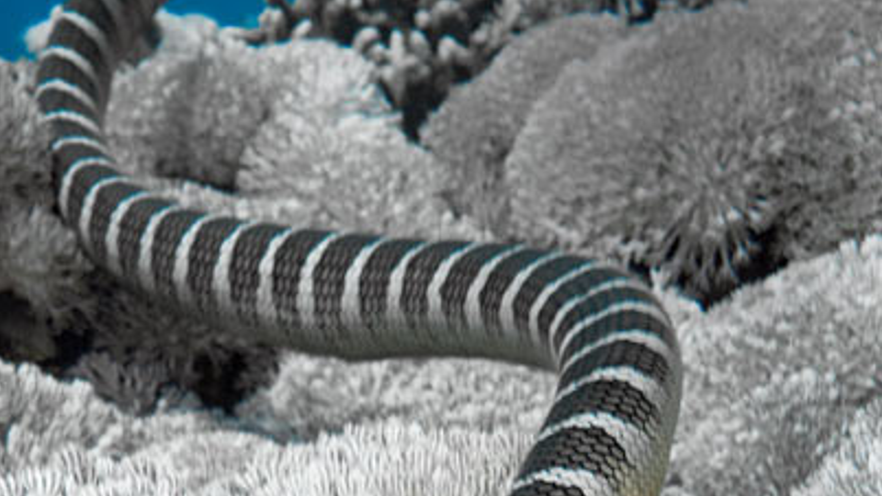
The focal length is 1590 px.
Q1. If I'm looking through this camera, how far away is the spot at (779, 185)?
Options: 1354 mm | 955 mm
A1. 955 mm

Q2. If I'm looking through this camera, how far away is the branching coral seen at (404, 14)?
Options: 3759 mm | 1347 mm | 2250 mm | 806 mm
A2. 1347 mm

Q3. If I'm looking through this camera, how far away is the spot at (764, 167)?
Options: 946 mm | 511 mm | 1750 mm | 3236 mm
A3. 946 mm

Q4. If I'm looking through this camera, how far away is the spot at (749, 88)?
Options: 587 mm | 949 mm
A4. 949 mm

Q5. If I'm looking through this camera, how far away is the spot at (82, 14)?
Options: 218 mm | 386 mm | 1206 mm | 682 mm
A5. 1206 mm

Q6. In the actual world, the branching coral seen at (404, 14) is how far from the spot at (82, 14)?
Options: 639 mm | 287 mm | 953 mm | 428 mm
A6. 287 mm

